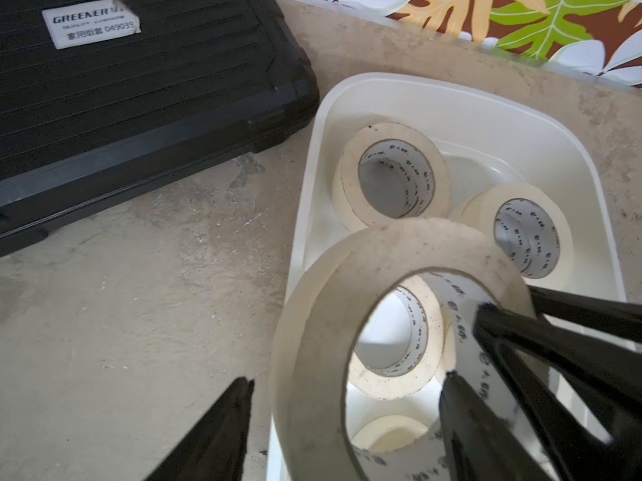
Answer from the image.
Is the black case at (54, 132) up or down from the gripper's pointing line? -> up
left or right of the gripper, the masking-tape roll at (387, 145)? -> right
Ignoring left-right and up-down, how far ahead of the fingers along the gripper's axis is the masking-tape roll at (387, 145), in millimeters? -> 254
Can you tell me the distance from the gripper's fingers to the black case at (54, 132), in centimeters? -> 30
